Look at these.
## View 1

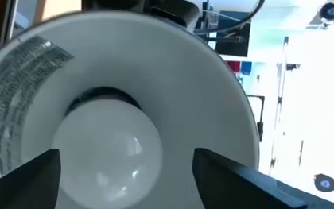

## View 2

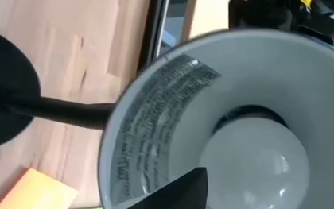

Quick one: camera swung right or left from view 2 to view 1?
right
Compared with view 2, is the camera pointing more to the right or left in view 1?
right
